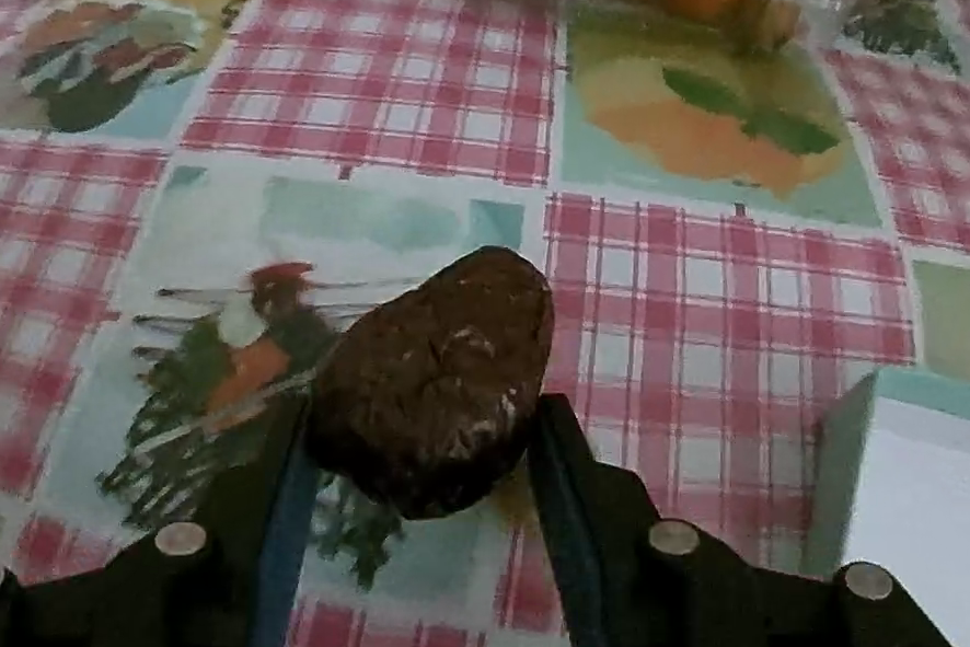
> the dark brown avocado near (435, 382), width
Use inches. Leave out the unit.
1.4
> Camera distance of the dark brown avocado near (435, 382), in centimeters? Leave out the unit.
10.6
